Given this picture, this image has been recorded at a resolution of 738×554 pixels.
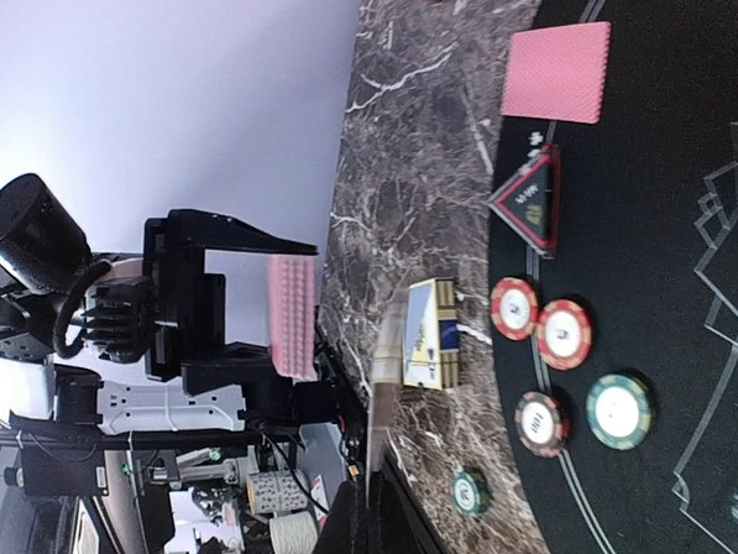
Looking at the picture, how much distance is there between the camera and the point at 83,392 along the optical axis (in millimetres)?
431

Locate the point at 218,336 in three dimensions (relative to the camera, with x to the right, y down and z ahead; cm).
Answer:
(-10.6, 4.2, 28.3)

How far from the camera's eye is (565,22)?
0.214m

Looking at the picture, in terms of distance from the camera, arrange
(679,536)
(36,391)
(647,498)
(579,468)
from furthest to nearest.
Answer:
(36,391), (579,468), (647,498), (679,536)

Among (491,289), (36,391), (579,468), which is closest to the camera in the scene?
(579,468)

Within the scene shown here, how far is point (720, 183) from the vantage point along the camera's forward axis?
0.456 feet

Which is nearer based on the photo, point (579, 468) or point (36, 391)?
point (579, 468)

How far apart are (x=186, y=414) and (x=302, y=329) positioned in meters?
0.366

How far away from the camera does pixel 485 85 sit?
0.982 ft

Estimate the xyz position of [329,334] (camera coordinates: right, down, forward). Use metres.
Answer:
(-0.063, 0.091, 0.666)

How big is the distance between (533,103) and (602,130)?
2.46 inches

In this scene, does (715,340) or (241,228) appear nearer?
(715,340)

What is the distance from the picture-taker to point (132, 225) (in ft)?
1.946

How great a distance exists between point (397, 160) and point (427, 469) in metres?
0.318

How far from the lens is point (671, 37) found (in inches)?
5.89

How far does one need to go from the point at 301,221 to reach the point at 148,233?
1.514ft

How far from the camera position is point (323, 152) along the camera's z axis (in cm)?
65.5

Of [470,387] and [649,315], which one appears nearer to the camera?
[649,315]

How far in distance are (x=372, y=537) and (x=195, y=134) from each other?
0.630 m

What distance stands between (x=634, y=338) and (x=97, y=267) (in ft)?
0.882

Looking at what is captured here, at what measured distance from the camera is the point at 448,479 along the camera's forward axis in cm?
34.6

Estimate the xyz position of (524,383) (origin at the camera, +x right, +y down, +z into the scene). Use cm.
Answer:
(10.3, 7.1, 26.2)

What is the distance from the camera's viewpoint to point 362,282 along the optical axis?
1.751ft
